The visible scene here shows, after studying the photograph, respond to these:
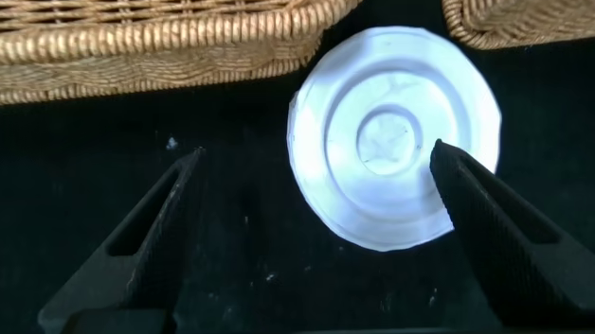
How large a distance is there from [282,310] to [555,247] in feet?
0.439

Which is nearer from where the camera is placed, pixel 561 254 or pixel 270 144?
pixel 561 254

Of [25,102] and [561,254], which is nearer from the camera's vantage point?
[561,254]

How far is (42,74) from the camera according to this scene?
0.406 feet

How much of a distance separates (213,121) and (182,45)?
0.220 feet

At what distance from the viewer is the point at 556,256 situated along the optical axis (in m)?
0.070

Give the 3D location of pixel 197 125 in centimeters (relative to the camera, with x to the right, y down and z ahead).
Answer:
(-5.3, -2.2, 16.2)

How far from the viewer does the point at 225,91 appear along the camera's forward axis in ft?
0.537

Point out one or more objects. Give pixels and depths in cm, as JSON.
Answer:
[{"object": "tub", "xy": [394, 139], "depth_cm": 13.8}]

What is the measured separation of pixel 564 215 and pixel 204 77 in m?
0.229

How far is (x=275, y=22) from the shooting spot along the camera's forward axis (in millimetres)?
99

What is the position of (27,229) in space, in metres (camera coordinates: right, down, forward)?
(-0.136, 0.031, 0.151)

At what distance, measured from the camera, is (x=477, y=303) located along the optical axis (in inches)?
7.28

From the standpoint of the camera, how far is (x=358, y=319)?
0.175 meters

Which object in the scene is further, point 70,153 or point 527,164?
point 527,164

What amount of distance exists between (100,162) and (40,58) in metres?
0.074

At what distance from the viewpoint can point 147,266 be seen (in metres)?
0.073

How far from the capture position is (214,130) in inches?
6.42
